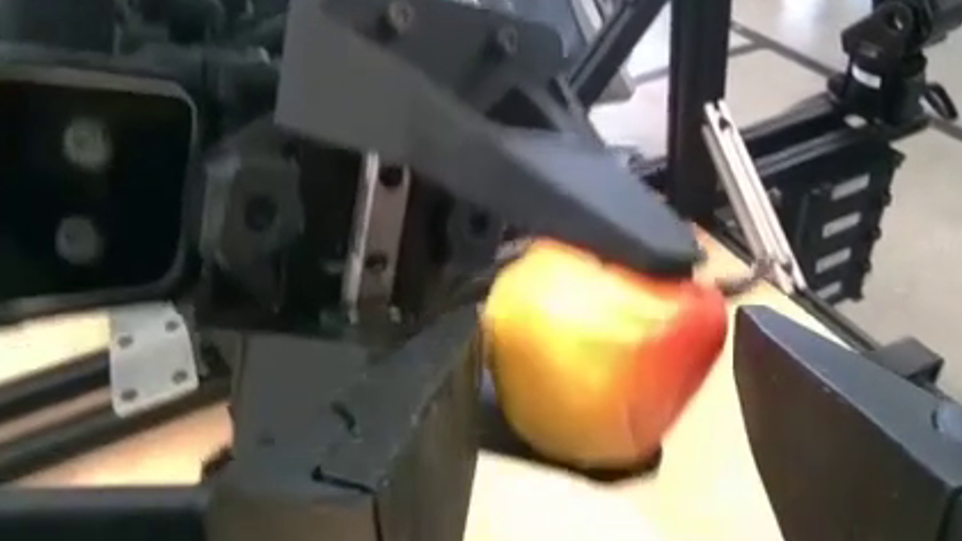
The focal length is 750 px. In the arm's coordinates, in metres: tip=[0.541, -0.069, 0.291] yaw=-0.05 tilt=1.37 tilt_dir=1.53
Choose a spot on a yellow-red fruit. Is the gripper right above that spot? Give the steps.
Yellow-red fruit: at (598, 363)
Spot straight below the gripper: (605, 332)
Gap right in the picture ≈ -0.001 m
Gap up in the picture ≈ -0.018 m
Picture right, in the arm's axes = (cos(yaw), sin(yaw)) = (cos(-0.05), sin(-0.05)) = (0.999, -0.050)
Picture up, in the arm's axes = (-sin(yaw), cos(yaw)) = (0.050, 0.999)
Move = gap right · picture right + gap up · picture up = -0.001 · (0.999, -0.050) + (-0.018) · (0.050, 0.999) = (-0.002, -0.018) m
Goal = tip + move = (0.541, -0.069) + (-0.002, -0.018) = (0.539, -0.087) m
Length of the move = √((-0.002)² + (-0.018)²) = 0.018 m
Lined up (within 0.02 m)? 0.018 < 0.02, so yes
